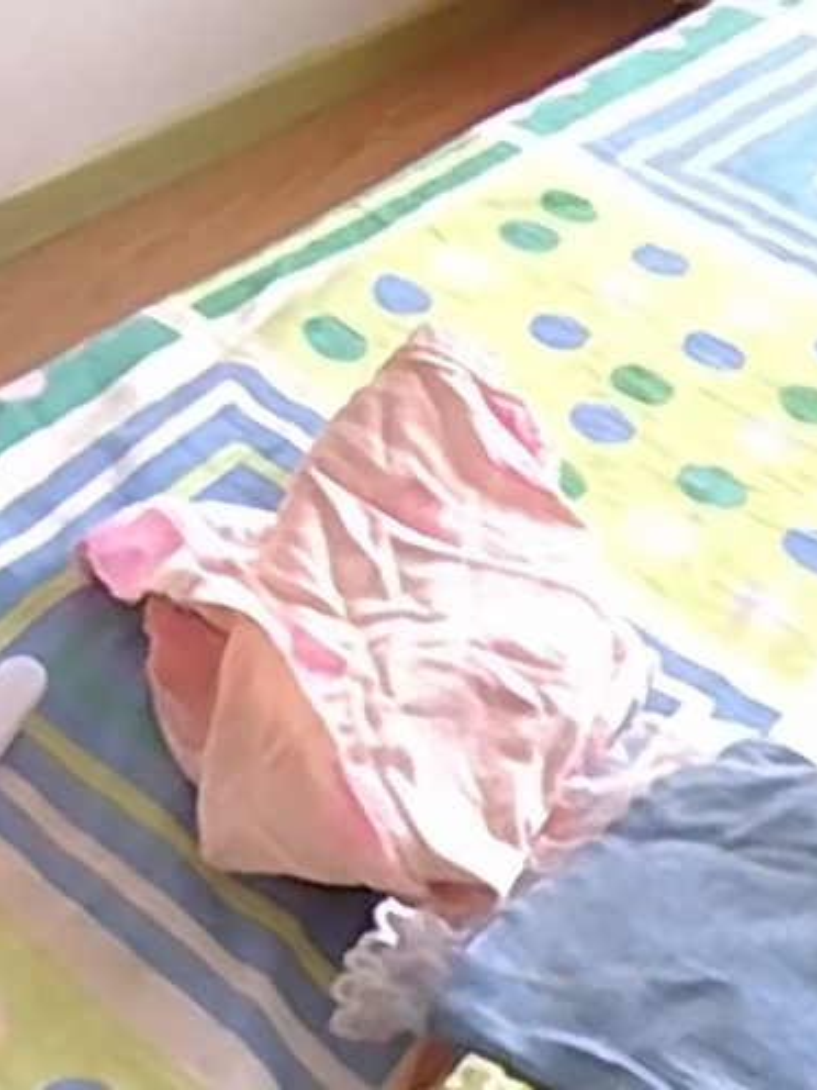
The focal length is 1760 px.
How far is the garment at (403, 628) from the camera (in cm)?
66.9
